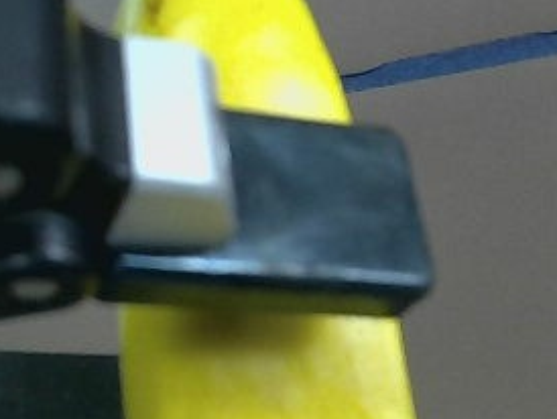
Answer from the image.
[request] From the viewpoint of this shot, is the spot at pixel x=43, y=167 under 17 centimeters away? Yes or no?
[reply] yes
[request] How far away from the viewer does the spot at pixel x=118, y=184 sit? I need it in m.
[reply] 0.076
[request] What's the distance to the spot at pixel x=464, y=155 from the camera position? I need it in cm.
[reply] 35.9
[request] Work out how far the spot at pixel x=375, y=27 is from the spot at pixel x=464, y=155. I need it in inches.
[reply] 2.7
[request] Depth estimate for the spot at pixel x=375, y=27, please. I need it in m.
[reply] 0.390
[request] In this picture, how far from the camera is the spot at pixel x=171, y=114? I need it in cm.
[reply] 8.2
